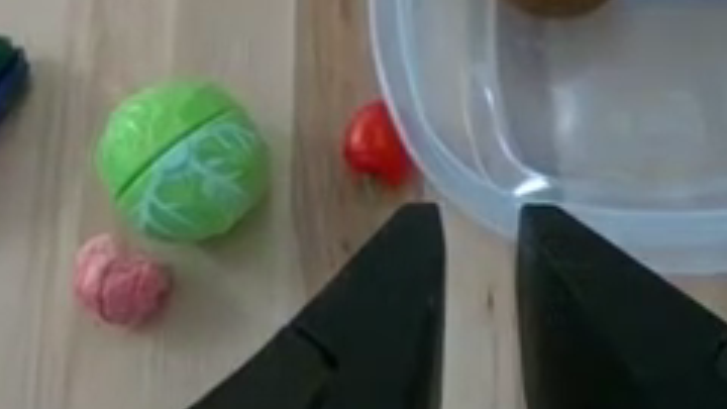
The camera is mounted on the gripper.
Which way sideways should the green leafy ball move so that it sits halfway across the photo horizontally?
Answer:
right
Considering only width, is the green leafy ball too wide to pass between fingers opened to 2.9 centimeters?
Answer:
yes
